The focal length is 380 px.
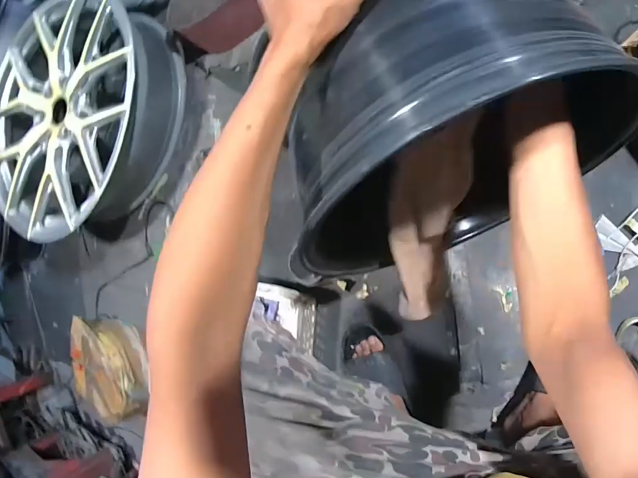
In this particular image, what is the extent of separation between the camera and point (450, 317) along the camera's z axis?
67.6 centimetres

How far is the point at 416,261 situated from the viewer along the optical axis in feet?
1.72

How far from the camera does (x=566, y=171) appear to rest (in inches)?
11.01

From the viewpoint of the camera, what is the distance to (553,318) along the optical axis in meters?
0.27

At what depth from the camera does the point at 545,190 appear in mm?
285

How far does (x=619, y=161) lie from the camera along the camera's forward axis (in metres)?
0.54

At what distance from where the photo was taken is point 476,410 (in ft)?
2.19

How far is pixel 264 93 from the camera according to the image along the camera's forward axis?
0.27m
